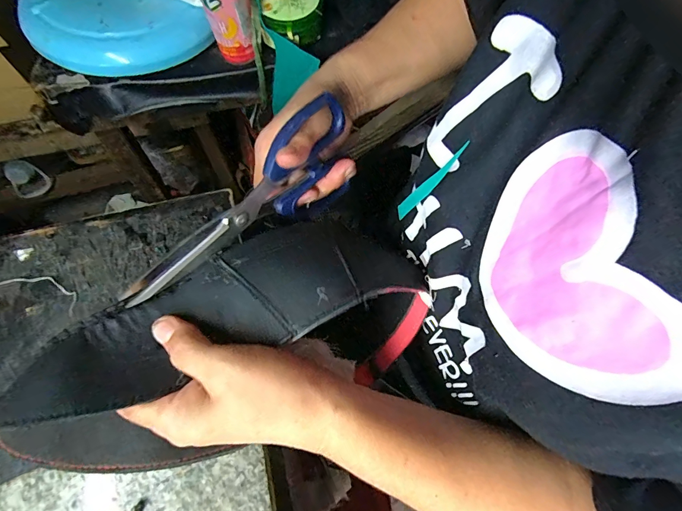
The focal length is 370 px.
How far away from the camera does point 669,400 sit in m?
0.140

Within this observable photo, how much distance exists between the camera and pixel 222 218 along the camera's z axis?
236 mm

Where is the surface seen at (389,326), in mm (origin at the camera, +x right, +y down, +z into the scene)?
(38, 57, 296)

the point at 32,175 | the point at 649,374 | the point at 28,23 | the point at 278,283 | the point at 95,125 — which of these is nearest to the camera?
the point at 649,374

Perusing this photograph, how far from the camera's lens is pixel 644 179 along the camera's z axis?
13.5 centimetres

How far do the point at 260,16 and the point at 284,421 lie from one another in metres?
0.513

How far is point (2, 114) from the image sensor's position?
702 mm

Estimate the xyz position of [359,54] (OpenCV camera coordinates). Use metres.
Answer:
(0.015, -0.169, 0.303)

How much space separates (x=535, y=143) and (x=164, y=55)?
537 millimetres

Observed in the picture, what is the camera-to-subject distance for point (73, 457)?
217mm

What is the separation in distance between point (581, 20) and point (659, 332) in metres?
0.135

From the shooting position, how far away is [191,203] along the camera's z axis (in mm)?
345

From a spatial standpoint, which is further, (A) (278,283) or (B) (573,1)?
(A) (278,283)

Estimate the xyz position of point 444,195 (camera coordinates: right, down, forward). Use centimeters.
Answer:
(6.7, -4.0, 23.8)

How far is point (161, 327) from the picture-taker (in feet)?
0.709

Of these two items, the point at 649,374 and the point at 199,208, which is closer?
the point at 649,374

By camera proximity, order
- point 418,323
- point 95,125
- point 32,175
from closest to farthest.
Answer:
point 418,323, point 95,125, point 32,175

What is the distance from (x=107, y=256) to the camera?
320 mm

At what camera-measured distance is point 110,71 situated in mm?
512

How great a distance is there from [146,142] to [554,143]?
95.1 cm

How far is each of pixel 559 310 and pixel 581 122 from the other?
8.7 cm

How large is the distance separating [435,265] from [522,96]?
12.4 centimetres

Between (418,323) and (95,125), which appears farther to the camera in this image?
(95,125)
